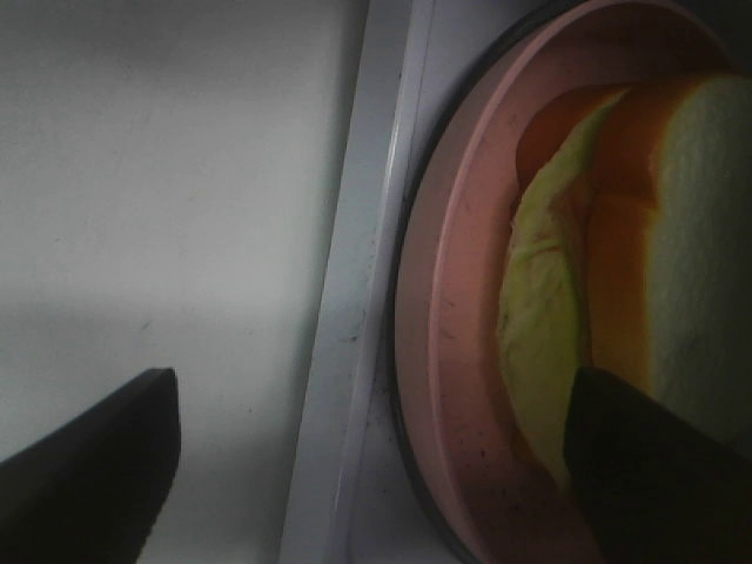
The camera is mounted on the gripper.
* **gap fingertips the round pink plate seen at x=497, y=499:** 11 centimeters
